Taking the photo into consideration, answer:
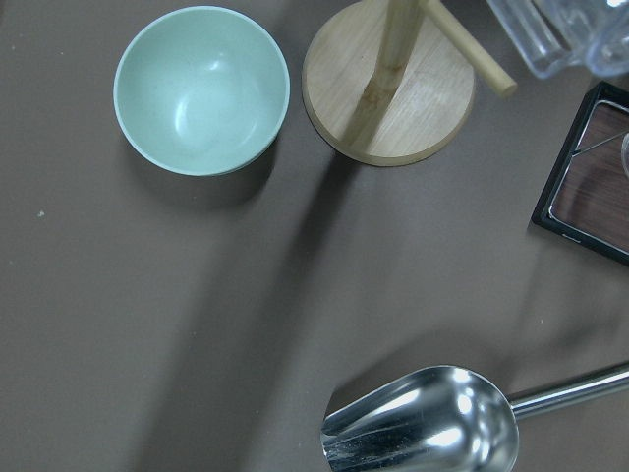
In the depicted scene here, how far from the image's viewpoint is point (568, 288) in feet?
1.24

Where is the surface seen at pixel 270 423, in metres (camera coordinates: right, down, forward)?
(-0.037, 0.155, 0.372)

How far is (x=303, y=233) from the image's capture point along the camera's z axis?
0.39 meters

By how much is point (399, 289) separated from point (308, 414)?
0.13 metres

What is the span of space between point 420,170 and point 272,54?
0.15 m

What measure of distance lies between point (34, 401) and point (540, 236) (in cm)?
44.5

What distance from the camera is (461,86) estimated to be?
388 millimetres

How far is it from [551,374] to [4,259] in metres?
0.47

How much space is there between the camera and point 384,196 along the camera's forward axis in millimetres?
390

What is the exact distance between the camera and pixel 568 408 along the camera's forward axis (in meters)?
0.37

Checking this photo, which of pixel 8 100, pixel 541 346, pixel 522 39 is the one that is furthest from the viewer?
pixel 8 100

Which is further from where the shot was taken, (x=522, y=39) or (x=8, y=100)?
(x=8, y=100)

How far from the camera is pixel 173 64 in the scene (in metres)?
0.38

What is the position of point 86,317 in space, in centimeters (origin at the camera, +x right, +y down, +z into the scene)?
(-19.3, 7.0, 38.4)

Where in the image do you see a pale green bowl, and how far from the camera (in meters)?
(201,88), 0.393 meters

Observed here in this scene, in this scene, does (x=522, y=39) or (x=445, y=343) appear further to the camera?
(x=445, y=343)

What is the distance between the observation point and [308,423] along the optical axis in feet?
1.22

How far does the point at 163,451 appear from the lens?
0.37 meters

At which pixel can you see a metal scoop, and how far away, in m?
(423, 428), 0.353 m
